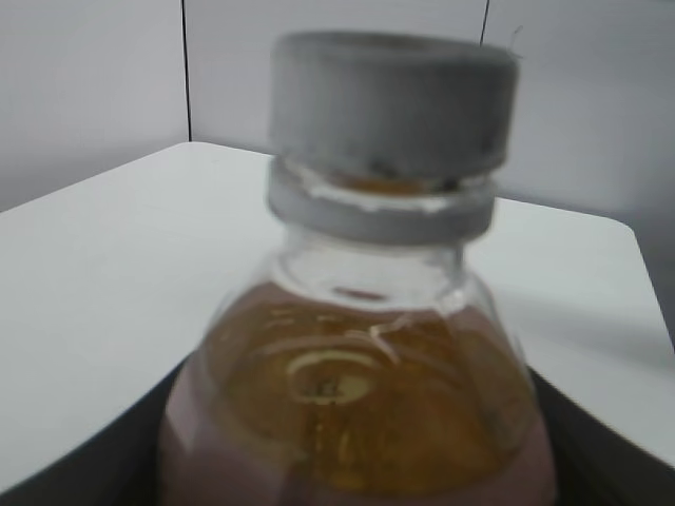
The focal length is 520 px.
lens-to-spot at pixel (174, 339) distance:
35 centimeters
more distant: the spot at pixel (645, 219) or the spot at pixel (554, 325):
The spot at pixel (645, 219)
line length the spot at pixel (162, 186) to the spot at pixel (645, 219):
56 centimeters
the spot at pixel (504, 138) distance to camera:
63 centimeters
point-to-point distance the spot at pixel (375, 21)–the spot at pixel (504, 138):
21 centimeters
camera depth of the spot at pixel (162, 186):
59 centimeters
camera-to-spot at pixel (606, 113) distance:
58 centimeters
